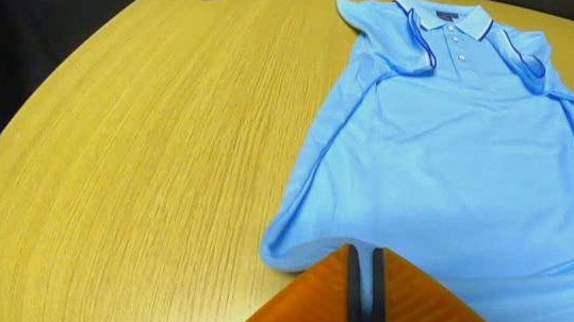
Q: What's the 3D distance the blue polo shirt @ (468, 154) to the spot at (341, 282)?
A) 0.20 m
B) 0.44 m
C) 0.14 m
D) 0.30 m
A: A)
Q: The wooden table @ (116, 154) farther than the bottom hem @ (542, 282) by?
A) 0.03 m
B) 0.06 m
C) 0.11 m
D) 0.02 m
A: C)
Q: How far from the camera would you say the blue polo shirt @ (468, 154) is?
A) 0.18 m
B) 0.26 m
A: B)
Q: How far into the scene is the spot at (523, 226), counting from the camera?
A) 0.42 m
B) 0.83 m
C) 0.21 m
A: C)
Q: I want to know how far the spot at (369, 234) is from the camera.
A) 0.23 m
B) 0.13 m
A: A)
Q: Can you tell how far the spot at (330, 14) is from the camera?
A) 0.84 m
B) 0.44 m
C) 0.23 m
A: B)
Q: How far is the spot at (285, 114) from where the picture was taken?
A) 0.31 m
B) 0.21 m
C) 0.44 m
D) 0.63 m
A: A)
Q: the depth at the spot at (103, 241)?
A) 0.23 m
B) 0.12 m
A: A)
